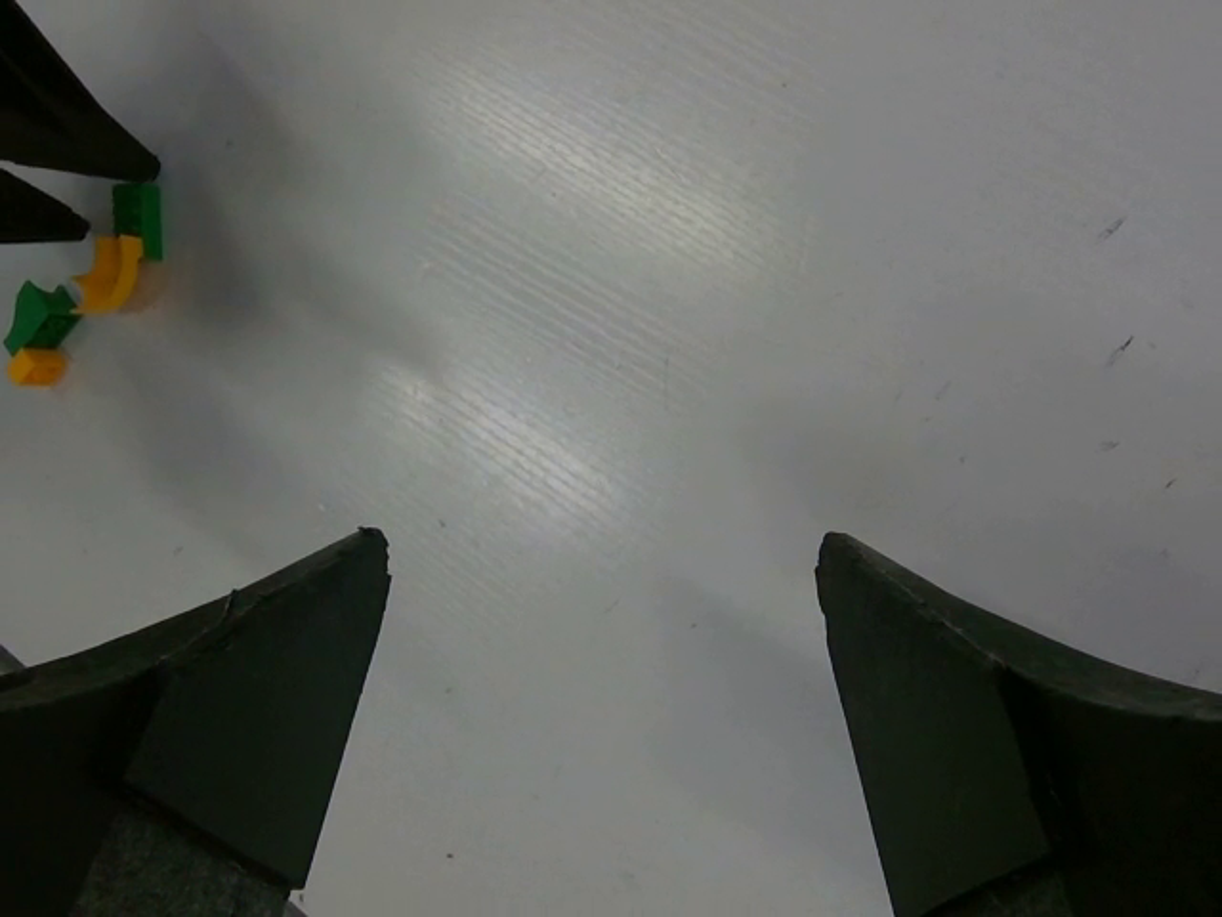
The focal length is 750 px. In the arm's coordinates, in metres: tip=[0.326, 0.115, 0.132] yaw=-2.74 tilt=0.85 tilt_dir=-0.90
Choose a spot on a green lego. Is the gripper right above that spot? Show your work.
Green lego: at (44, 319)
Going straight down, the gripper lands at: (716, 486)
Offset right in the picture: about -0.300 m
Offset up in the picture: about 0.067 m
Picture right, in the arm's axes = (cos(yaw), sin(yaw)) = (cos(-2.74), sin(-2.74)) = (-0.920, -0.391)
Picture up, in the arm's axes = (-sin(yaw), cos(yaw)) = (0.391, -0.920)
Move = offset right * picture right + offset up * picture up = -0.300 * (-0.920, -0.391) + 0.067 * (0.391, -0.920) = (0.302, 0.056) m
Target = tip + move = (0.326, 0.115) + (0.302, 0.056) = (0.628, 0.171) m
Length of the move = sqrt(0.302^2 + 0.056^2) = 0.307 m
Lined up (within 0.02 m)? 0.307 >= 0.02, so no
